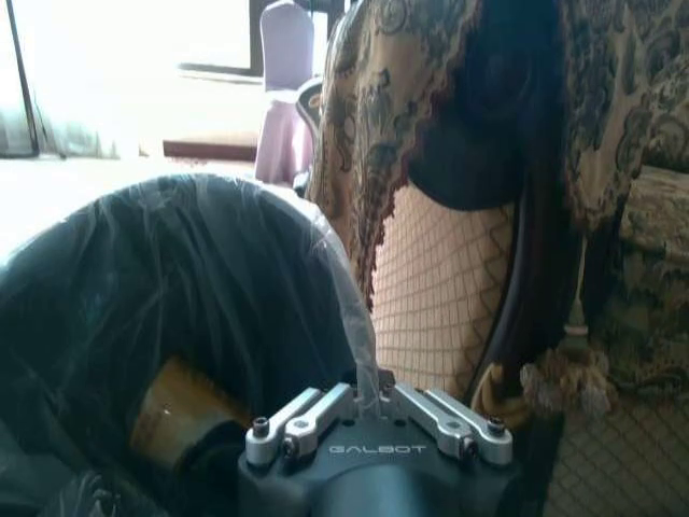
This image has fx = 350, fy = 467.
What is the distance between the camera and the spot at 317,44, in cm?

Looks like 267.8 centimetres.

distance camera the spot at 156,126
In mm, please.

Approximately 2574 millimetres.

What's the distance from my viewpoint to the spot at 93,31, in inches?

94.1 inches, roughly.

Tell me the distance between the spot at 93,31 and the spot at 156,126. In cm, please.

approx 58.1 centimetres

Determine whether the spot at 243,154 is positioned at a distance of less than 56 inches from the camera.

No.

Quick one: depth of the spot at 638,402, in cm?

The camera is 47.0 centimetres from the spot at 638,402.

